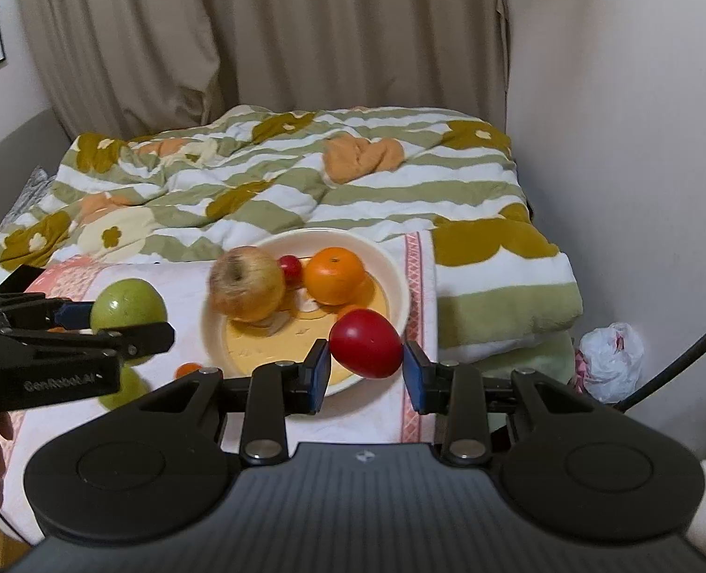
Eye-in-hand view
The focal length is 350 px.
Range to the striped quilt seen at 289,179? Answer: Estimated at 79.0 centimetres.
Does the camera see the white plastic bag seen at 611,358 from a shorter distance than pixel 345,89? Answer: Yep
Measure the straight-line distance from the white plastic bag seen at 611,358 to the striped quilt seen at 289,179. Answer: I'd say 79.5 centimetres.
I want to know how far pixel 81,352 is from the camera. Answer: It's about 11.7 centimetres away.
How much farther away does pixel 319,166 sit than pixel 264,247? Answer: That's about 44.4 centimetres.
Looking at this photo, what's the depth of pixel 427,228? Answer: Looks like 60.8 centimetres.
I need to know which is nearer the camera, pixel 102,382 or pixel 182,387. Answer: Pixel 182,387 is in front.
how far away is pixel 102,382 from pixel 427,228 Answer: Somewhere around 56.6 centimetres.
